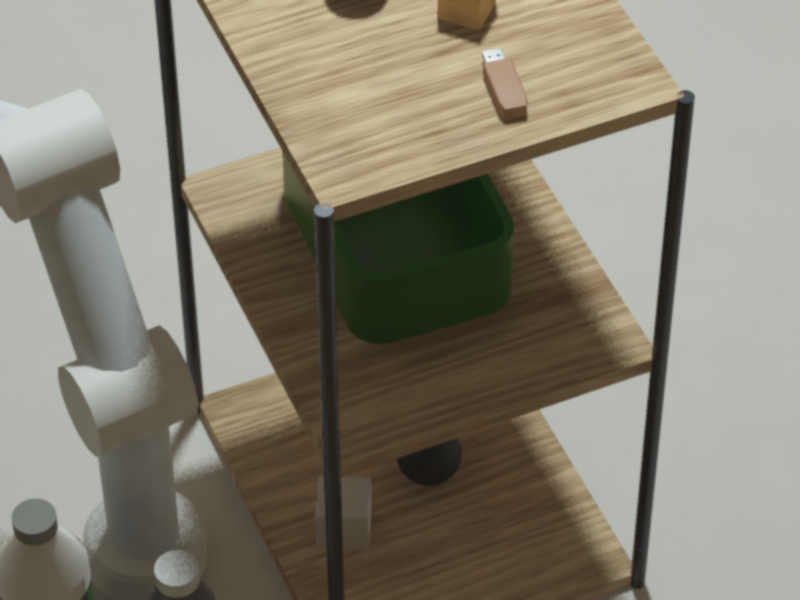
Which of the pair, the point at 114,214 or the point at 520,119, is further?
the point at 114,214

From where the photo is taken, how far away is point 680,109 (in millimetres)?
1743

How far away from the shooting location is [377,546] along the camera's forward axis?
2.118 metres

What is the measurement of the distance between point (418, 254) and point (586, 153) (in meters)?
0.457

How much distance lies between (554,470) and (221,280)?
1.082 feet

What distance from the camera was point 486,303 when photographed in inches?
76.25

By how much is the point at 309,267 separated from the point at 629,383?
14.39 inches

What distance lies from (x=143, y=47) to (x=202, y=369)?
371mm

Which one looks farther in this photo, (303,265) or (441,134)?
(303,265)

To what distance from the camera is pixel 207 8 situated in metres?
1.797

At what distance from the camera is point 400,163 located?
170.4cm

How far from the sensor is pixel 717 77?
97.04 inches

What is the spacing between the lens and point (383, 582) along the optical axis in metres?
2.096

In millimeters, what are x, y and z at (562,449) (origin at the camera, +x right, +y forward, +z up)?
(123, 2178, -113)

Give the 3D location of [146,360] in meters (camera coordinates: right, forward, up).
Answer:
(-0.172, 1.956, -0.041)

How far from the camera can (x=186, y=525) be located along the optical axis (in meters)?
2.103

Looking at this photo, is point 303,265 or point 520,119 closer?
point 520,119
